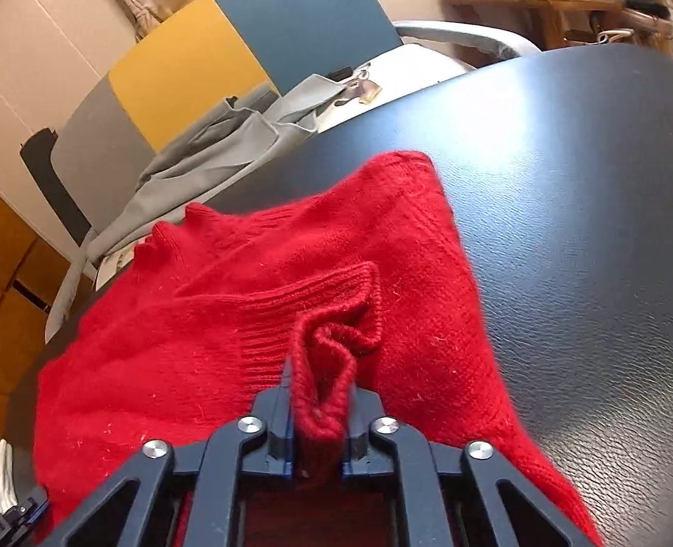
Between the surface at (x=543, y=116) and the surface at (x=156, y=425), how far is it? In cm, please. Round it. ~36cm
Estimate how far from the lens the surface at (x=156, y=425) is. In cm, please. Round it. ~13cm
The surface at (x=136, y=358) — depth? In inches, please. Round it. ~7in
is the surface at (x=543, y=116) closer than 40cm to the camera yes
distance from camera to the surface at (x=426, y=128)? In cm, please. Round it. ~24cm
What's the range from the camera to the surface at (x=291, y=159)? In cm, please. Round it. ~31cm
